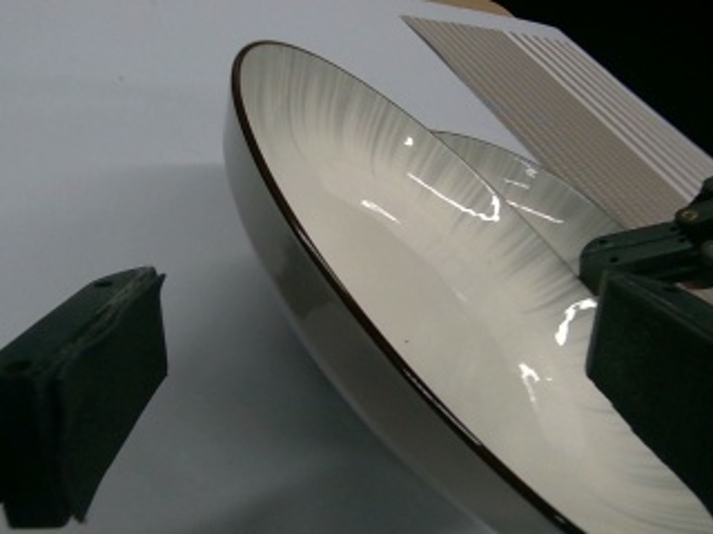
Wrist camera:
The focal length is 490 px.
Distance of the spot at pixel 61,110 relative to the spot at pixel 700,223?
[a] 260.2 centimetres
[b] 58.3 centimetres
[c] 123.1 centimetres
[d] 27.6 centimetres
d
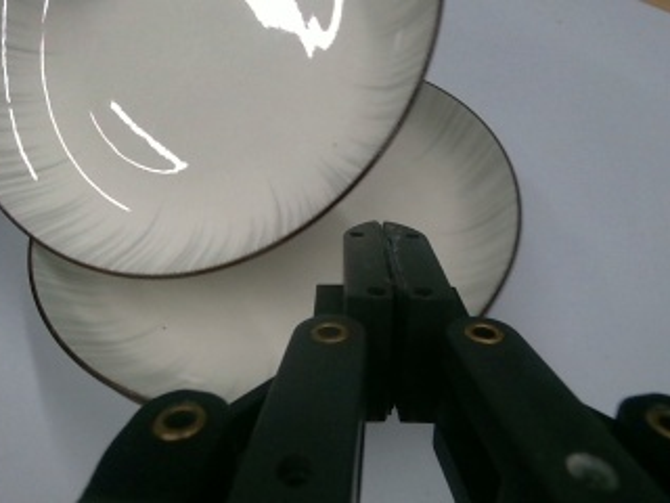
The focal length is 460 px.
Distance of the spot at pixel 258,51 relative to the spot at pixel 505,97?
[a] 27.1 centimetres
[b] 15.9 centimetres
b
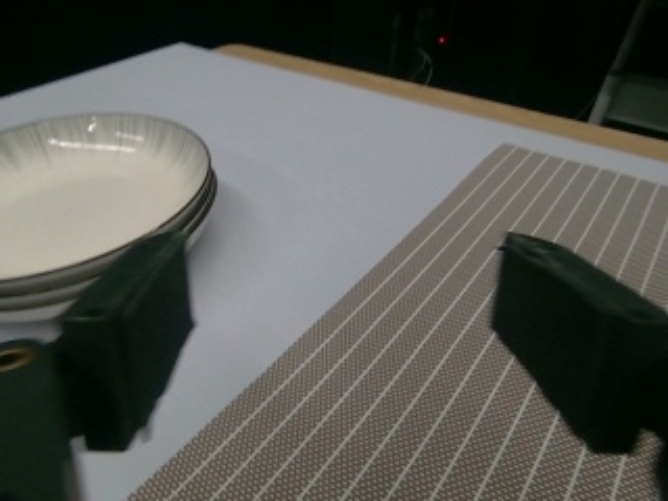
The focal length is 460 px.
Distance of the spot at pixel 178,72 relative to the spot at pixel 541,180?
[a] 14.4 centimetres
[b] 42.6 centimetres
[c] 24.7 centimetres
b
